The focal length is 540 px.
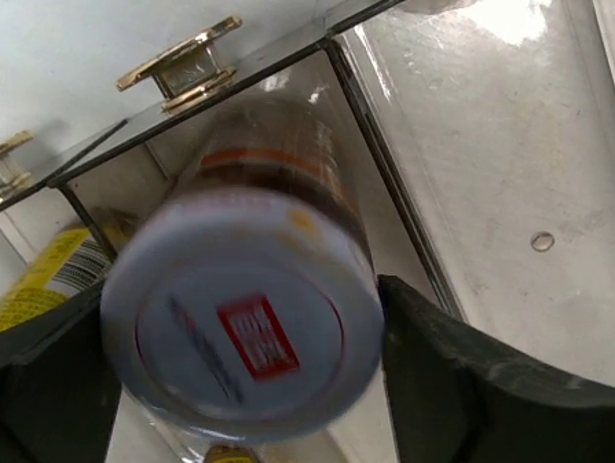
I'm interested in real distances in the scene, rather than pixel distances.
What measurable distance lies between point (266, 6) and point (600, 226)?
0.481ft

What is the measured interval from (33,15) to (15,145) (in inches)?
2.06

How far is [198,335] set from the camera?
0.370ft

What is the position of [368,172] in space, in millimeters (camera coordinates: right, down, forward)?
(22, -22, 201)

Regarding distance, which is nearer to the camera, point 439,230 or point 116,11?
point 116,11

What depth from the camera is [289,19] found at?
0.591ft

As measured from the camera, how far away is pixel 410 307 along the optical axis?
0.117m

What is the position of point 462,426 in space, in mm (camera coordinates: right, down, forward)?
(24, 30, 84)

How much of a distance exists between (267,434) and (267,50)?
108 millimetres

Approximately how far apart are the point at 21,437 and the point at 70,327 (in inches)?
0.97

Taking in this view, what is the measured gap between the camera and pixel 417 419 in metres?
0.110

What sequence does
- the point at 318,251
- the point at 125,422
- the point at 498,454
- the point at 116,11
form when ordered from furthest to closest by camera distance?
the point at 125,422 → the point at 116,11 → the point at 318,251 → the point at 498,454

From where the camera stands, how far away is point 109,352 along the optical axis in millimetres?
117

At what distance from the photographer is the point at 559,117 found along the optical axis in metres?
0.191

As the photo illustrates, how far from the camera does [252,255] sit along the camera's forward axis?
104 mm

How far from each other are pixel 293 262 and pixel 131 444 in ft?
0.694

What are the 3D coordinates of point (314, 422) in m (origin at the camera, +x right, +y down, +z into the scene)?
(0.001, 0.043, 0.123)

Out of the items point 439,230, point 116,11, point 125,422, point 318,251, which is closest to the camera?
point 318,251

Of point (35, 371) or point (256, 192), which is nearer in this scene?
point (35, 371)

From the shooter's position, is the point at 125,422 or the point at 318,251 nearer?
the point at 318,251

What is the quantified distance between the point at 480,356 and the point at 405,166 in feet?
0.391

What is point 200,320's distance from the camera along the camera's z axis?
11.1 centimetres

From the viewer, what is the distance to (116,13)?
180 mm
